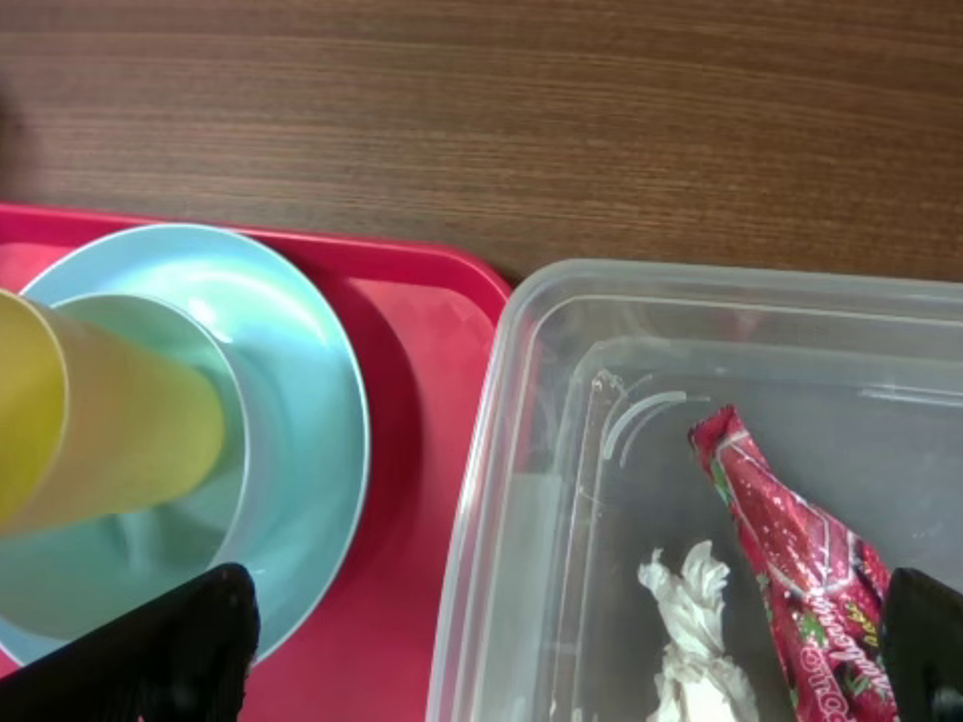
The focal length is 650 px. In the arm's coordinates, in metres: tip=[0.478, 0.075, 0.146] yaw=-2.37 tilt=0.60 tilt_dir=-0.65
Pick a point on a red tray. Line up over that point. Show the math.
Red tray: pixel (416, 293)
Where the gripper would land: (610, 519)
Offset right in the image: about -0.079 m
Offset up in the image: about 0.088 m
Image right, in the arm's axes = (cos(yaw), sin(yaw)) = (cos(-2.37), sin(-2.37)) = (-0.717, -0.697)
Image up, in the arm's axes = (-sin(yaw), cos(yaw)) = (0.697, -0.717)
Move = offset right * image right + offset up * image up = -0.079 * (-0.717, -0.697) + 0.088 * (0.697, -0.717) = (0.118, -0.008) m
Target = tip + move = (0.478, 0.075) + (0.118, -0.008) = (0.596, 0.067) m
Distance to move = sqrt(0.118^2 + (-0.008)^2) = 0.118 m
Lined up already (within 0.02 m)? 0.118 >= 0.02, so no
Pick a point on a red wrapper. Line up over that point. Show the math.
Red wrapper: pixel (821, 570)
Where the gripper would land: (610, 519)
Offset right in the image: about 0.070 m
Offset up in the image: about -0.014 m
Image right, in the arm's axes = (cos(yaw), sin(yaw)) = (cos(-2.37), sin(-2.37)) = (-0.717, -0.697)
Image up, in the arm's axes = (-sin(yaw), cos(yaw)) = (0.697, -0.717)
Move = offset right * image right + offset up * image up = 0.070 * (-0.717, -0.697) + (-0.014) * (0.697, -0.717) = (-0.060, -0.039) m
Target = tip + move = (0.478, 0.075) + (-0.060, -0.039) = (0.418, 0.036) m
Distance to move = sqrt((-0.060)^2 + (-0.039)^2) = 0.072 m
Lined up already (within 0.02 m)? 0.072 >= 0.02, so no
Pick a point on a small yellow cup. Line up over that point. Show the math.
Small yellow cup: pixel (77, 422)
Where the gripper would land: (610, 519)
Offset right in the image: about -0.145 m
Offset up in the image: about 0.030 m
Image right, in the arm's axes = (cos(yaw), sin(yaw)) = (cos(-2.37), sin(-2.37)) = (-0.717, -0.697)
Image up, in the arm's axes = (-sin(yaw), cos(yaw)) = (0.697, -0.717)
Move = offset right * image right + offset up * image up = -0.145 * (-0.717, -0.697) + 0.030 * (0.697, -0.717) = (0.125, 0.080) m
Target = tip + move = (0.478, 0.075) + (0.125, 0.080) = (0.603, 0.155) m
Distance to move = sqrt(0.125^2 + 0.080^2) = 0.148 m
Lined up already (within 0.02 m)? 0.148 >= 0.02, so no
